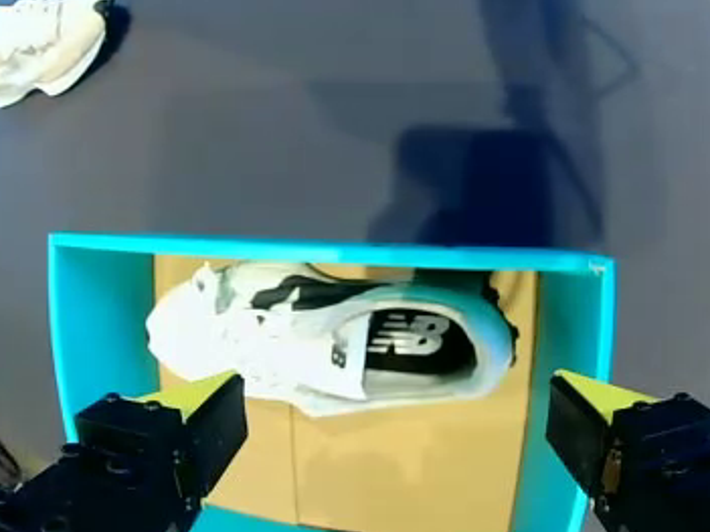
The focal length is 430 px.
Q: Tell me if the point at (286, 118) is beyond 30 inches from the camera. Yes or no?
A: No
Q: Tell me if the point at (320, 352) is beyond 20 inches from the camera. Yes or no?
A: No
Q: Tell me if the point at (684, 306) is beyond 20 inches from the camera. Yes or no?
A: No
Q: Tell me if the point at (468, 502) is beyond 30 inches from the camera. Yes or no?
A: No
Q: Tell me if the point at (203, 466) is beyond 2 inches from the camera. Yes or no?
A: Yes
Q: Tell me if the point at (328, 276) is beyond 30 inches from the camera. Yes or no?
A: No
